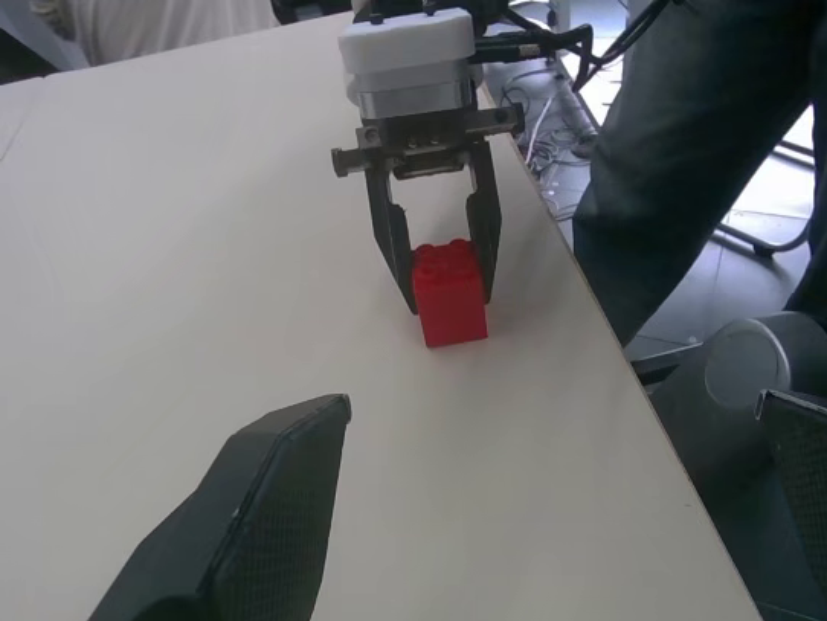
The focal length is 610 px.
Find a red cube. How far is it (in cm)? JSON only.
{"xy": [449, 293], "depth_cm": 29.5}
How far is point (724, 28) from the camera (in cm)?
50.3
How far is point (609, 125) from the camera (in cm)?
63.1
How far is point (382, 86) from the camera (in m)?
0.247
